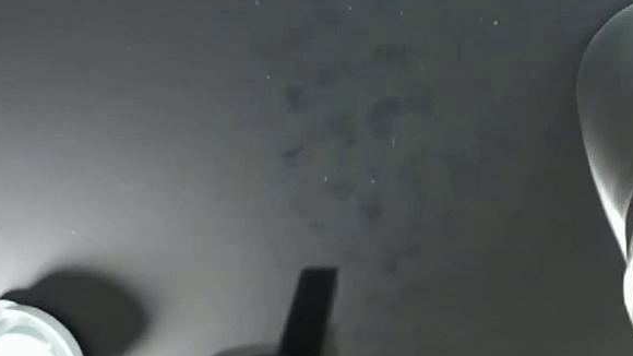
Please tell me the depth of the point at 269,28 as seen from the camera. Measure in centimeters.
47.6

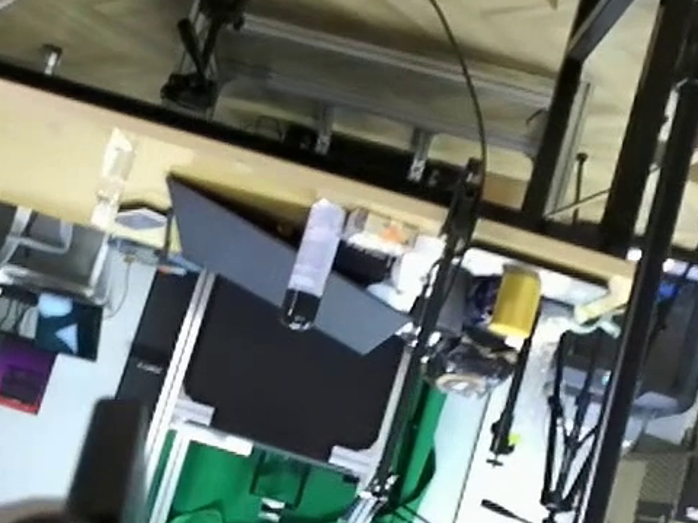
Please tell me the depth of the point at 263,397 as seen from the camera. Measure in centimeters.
262.1

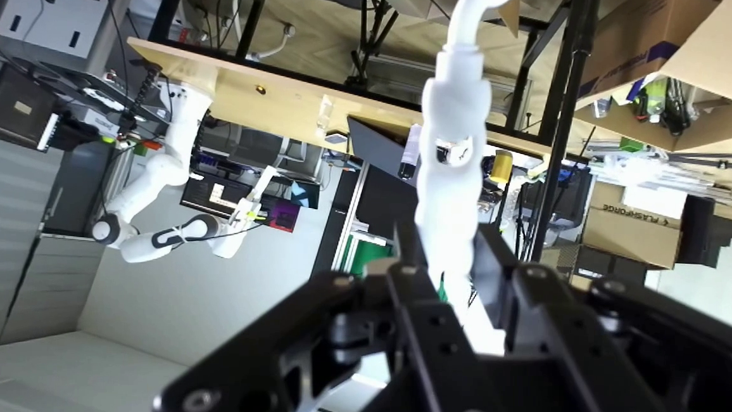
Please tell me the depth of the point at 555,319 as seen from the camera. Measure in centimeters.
9.9

